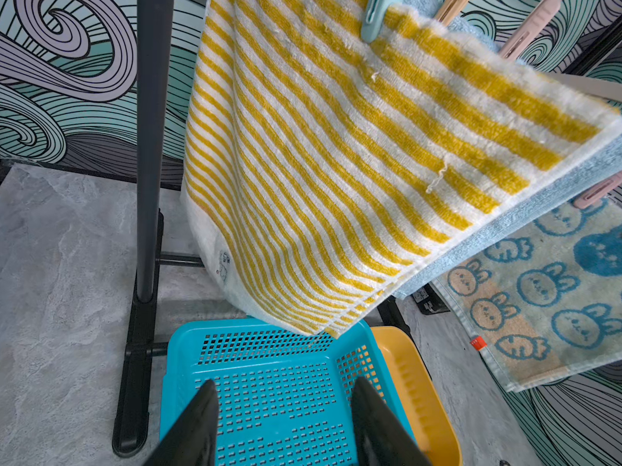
Question: by how far is the towel at (x=361, y=151) above or below the gripper axis in the wrist cam image
No need to be exact.
Answer: Up: 5 centimeters

Question: Teleop check — nudging the hand 20 centimeters forward, would it still be short of the towel at (x=361, y=151)?
Answer: No

Question: Robot self-check: advance 30 centimeters in gripper direction; still short of the teal basket at (x=283, y=376)?
Answer: No

Question: Is the towel at (x=361, y=151) found on the right side of the jaws from the camera's view?
Answer: Yes

